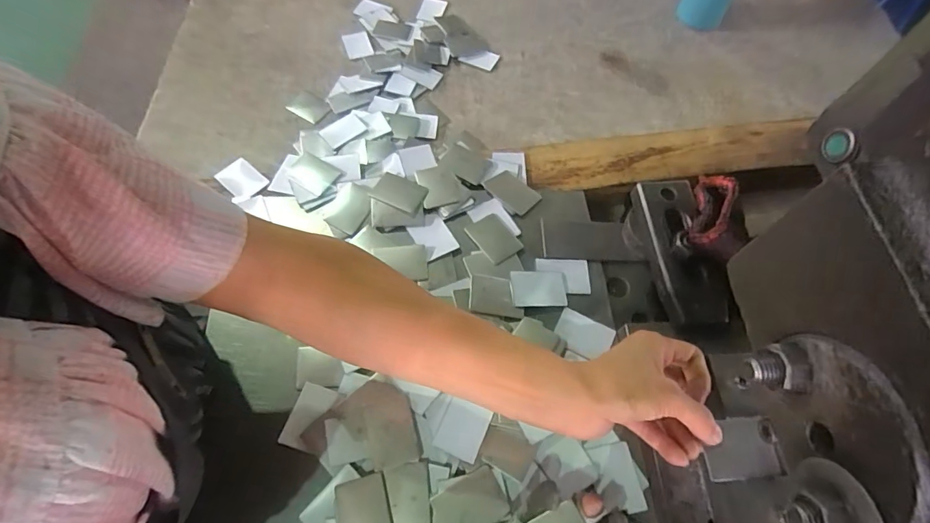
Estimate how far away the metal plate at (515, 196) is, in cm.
46.9
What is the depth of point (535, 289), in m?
0.413
